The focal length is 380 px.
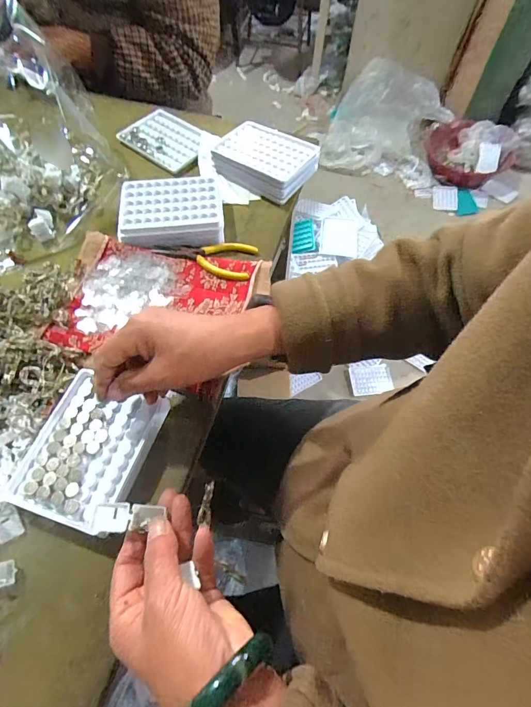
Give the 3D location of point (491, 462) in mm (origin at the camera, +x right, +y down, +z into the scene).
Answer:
(102, 49, 171)

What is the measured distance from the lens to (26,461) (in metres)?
0.339

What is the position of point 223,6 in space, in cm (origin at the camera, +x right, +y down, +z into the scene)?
(-20.2, -168.2, 183.1)

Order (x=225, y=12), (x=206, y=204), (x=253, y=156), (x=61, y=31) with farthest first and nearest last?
1. (x=225, y=12)
2. (x=61, y=31)
3. (x=253, y=156)
4. (x=206, y=204)

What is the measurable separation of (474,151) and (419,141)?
22.6cm

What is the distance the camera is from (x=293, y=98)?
188.7cm

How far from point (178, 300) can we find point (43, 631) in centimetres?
32.0

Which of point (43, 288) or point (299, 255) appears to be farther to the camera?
point (299, 255)

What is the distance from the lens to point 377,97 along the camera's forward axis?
1.619 meters

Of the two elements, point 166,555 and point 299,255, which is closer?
point 166,555

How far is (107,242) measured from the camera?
0.453m

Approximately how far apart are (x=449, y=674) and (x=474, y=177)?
5.900ft

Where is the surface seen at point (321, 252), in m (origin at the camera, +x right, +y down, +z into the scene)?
(0.141, -0.256, 0.953)

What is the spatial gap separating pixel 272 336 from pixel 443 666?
214 mm

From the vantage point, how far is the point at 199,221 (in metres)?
0.463

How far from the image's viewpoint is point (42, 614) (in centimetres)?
30.2

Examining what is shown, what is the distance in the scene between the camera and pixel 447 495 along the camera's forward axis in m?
0.179

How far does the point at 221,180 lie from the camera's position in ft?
1.708

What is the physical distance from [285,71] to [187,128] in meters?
2.221

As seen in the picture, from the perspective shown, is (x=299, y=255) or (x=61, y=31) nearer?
(x=61, y=31)

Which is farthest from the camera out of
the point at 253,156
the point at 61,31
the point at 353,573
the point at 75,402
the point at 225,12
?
the point at 225,12

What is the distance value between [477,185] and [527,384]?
67.43 inches

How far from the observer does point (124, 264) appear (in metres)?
0.445
